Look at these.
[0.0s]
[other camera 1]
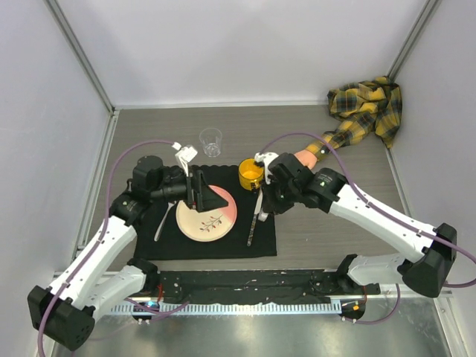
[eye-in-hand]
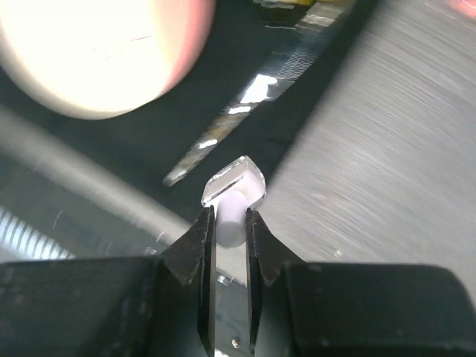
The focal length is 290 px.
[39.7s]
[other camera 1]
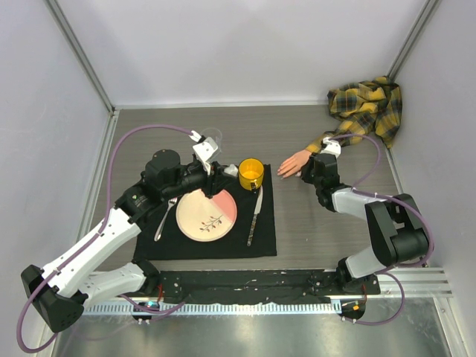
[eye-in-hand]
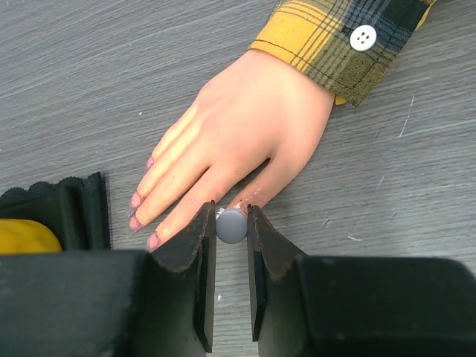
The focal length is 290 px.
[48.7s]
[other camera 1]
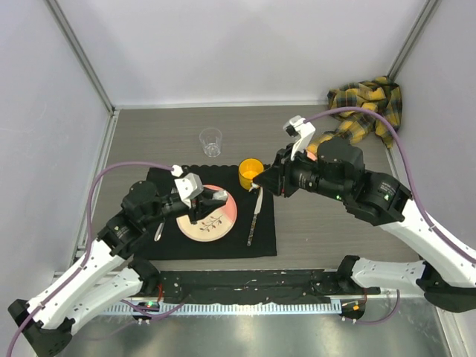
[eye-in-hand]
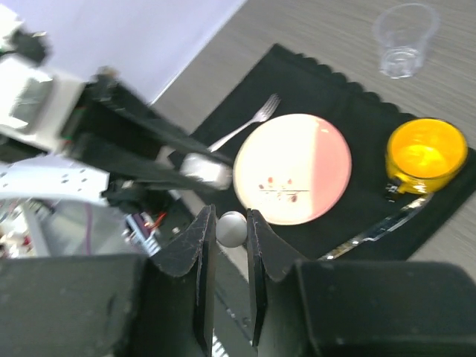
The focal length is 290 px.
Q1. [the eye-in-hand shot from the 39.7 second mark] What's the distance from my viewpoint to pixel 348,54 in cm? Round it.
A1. Its depth is about 15 centimeters.

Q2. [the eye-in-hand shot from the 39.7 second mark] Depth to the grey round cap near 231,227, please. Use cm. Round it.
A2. Estimated at 13 centimeters.

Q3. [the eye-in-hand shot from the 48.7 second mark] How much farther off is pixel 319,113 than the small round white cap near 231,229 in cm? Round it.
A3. My estimate is 41 centimeters.

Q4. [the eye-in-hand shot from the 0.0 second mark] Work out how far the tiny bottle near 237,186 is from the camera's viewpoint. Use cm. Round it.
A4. Somewhere near 16 centimeters.

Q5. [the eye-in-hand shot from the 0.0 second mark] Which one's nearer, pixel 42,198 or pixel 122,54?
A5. Pixel 122,54.

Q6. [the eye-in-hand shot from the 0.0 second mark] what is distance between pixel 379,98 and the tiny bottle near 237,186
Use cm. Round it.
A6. I'd say 18 centimeters.

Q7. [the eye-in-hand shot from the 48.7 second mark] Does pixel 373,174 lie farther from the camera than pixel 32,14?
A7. nope

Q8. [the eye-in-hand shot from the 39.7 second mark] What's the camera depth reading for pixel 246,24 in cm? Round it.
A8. The depth is 22 centimeters.

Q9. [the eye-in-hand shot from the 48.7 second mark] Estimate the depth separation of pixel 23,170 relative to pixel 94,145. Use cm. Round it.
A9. My estimate is 26 centimeters.

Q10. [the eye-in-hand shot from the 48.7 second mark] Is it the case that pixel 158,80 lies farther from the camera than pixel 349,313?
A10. yep

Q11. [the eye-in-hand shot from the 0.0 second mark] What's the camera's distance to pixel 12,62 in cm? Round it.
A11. The depth is 29 centimeters.

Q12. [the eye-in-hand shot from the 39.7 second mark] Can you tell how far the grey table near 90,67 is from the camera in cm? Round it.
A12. Roughly 25 centimeters from the viewpoint.

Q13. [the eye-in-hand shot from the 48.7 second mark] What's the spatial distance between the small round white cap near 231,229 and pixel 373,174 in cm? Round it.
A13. Around 41 centimeters.

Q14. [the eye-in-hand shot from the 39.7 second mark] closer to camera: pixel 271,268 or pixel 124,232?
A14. It looks like pixel 271,268 is nearer.

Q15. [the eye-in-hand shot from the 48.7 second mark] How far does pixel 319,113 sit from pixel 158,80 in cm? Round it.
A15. Around 46 centimeters.

